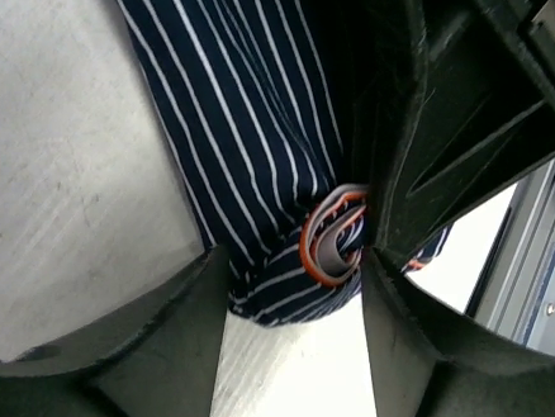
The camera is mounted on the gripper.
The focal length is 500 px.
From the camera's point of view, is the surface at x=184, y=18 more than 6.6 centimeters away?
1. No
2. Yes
2
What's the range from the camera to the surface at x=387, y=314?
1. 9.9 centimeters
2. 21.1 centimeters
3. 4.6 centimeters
1
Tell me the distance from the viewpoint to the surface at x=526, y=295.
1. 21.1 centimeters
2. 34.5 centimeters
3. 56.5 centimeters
2
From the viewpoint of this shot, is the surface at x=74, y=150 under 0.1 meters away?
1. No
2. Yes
1
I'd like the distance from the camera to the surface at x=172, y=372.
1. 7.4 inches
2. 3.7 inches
2
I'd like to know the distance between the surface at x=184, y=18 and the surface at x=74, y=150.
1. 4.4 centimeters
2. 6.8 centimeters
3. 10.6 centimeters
1
